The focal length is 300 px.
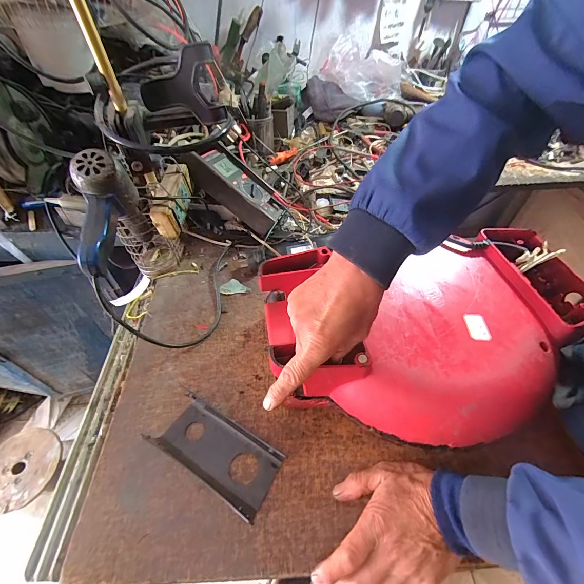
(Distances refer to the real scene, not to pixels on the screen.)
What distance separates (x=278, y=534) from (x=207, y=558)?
0.242ft

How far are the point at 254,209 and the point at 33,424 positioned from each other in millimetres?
1273

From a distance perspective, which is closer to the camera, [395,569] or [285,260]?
[395,569]

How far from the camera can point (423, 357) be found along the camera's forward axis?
33.7 cm

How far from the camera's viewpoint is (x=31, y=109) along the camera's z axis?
556 millimetres

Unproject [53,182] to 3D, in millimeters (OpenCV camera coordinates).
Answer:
(-522, -239, 664)

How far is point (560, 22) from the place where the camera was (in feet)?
0.756

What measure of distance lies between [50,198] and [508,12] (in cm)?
135.7

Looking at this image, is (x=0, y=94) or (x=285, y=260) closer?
(x=285, y=260)

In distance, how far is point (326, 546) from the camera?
1.036 feet

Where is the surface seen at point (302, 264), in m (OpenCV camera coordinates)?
(0.015, -0.041, 0.444)

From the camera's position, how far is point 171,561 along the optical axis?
306 mm

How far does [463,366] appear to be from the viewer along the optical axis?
0.330 meters

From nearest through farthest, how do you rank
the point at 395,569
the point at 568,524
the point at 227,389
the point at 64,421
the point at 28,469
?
the point at 568,524 < the point at 395,569 < the point at 227,389 < the point at 28,469 < the point at 64,421

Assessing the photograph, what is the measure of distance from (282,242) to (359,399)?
364mm

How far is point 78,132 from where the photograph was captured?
0.651 metres

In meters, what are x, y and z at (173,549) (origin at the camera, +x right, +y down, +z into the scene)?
(-0.122, 0.265, 0.313)

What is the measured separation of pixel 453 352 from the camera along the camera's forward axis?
1.123 ft

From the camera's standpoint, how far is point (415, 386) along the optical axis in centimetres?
32.4

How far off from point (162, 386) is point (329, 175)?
1.961ft

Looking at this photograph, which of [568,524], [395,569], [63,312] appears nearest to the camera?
[568,524]

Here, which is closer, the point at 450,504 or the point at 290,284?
the point at 450,504

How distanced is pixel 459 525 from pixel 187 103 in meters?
0.493
